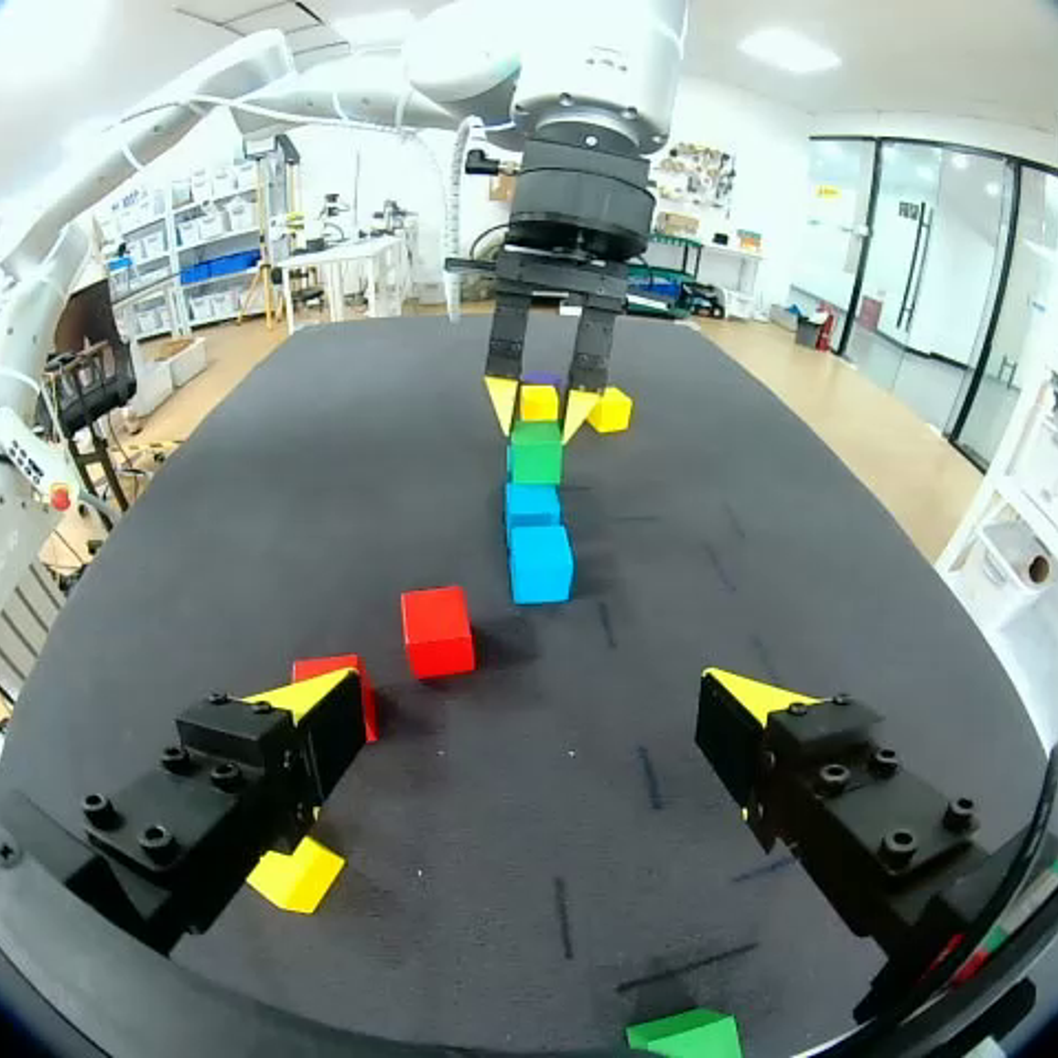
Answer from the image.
How much jaw opening does the blue cube near (541, 552) require?
(A) 0.032 meters (B) 0.062 meters (C) 0.123 meters
=> (A) 0.032 meters
In this picture, how far from the camera is the blue cube near (541, 552)?
(A) 0.070 meters (B) 0.242 meters (C) 0.452 meters (D) 0.130 meters
=> (B) 0.242 meters
how far away is the green cube near (536, 441) from the camera in this shot
(A) 0.588 meters (B) 0.126 meters (C) 0.273 meters
=> (C) 0.273 meters
Which one is more in the foreground, the yellow cube near (609, 417) or the red cube near (437, 638)?
(A) the red cube (B) the yellow cube
=> (A) the red cube
What is the distance between the blue cube near (541, 552) and the red cube near (437, 638), measured point to point?
(A) 0.074 meters (B) 0.030 meters (C) 0.047 meters
=> (A) 0.074 meters
